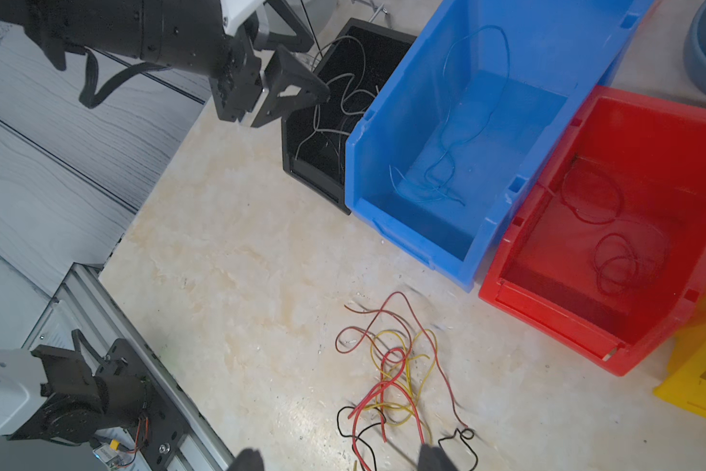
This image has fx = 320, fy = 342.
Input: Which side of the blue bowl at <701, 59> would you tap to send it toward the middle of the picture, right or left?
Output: Right.
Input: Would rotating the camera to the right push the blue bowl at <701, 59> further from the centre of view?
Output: No.
